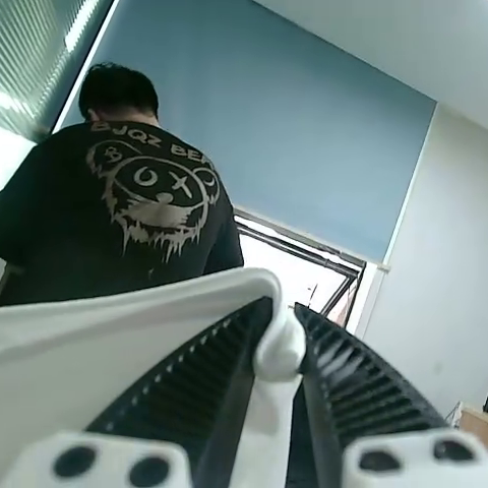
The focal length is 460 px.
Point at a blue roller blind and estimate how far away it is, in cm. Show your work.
Pixel: (298, 133)
Edges: (108, 28), (405, 191)
Apparent size = sqrt((405 - 108)**2 + (191 - 28)**2) = 339 px
Physical size ~ 140.9 cm
Distance from the camera = focal length * physical size / apparent size = 460 * 140.9 / 339 = 191.2 cm
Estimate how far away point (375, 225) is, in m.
2.063
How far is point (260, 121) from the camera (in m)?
1.948
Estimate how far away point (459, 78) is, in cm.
205.7
